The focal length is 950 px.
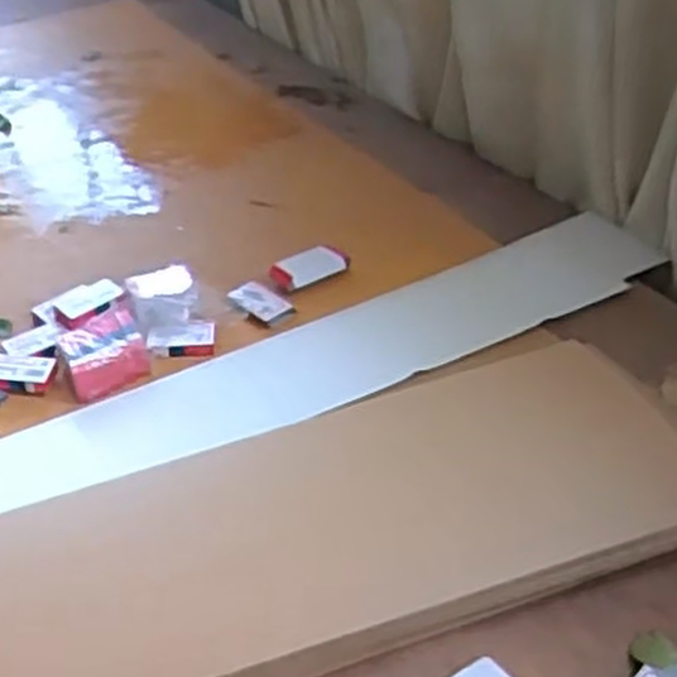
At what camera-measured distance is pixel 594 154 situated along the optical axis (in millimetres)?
1142

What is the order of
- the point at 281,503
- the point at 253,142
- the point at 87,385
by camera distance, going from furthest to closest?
the point at 253,142
the point at 87,385
the point at 281,503

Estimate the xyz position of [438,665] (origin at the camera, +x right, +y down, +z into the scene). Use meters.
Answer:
(0.070, 0.233, 0.666)

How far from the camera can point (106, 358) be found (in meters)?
0.890

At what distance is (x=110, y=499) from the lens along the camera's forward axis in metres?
0.722

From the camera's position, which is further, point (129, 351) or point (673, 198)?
point (673, 198)

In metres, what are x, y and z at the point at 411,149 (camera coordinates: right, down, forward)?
(0.088, -0.239, 1.294)

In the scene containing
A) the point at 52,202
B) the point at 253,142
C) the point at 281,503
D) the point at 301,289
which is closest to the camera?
the point at 281,503

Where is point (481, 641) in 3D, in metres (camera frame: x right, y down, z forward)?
(0.102, 0.219, 0.681)

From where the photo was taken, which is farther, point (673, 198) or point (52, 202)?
point (52, 202)

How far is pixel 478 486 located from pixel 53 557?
325 millimetres

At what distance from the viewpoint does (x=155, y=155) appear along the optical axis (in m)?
1.291

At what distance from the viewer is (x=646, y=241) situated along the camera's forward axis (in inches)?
41.98

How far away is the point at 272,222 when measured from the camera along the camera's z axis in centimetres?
114.2

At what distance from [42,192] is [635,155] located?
2.300 ft

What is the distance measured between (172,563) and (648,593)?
35.6 centimetres

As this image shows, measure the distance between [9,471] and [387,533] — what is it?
0.374 metres

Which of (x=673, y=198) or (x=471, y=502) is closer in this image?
(x=471, y=502)

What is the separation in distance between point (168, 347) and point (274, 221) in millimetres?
271

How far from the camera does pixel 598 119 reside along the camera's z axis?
3.688 feet

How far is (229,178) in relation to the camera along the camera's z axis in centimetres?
123.8

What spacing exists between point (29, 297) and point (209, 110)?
0.494m

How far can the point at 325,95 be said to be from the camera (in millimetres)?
1440
